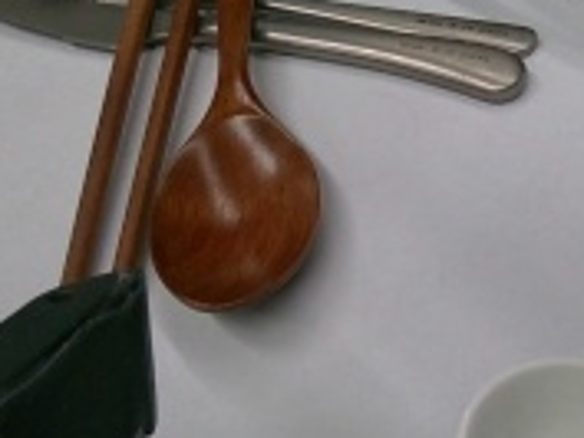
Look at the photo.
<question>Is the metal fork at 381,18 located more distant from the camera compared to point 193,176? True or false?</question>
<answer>true</answer>
